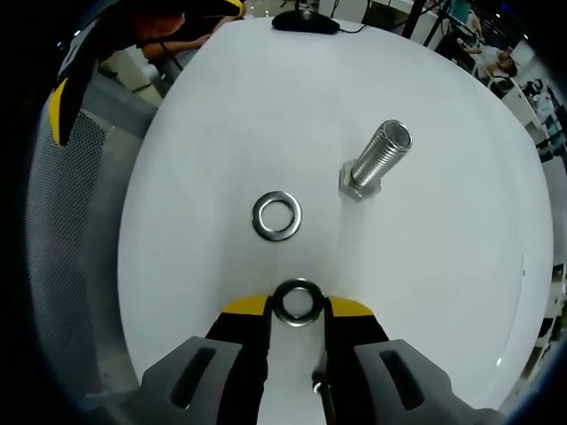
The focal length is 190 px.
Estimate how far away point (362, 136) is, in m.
0.146
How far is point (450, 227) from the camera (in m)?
0.129
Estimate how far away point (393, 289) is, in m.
0.121
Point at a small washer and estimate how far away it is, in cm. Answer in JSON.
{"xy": [299, 283], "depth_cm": 12.3}
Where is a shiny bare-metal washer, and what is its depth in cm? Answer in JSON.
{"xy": [272, 235], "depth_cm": 13.0}
